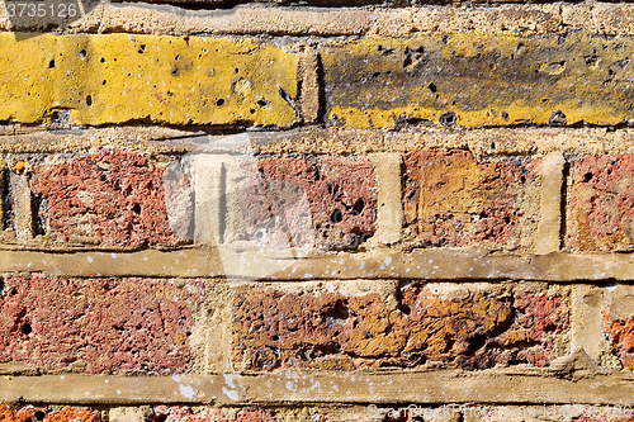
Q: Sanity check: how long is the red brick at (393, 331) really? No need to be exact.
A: 22 centimetres
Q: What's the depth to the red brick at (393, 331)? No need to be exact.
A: 32 centimetres
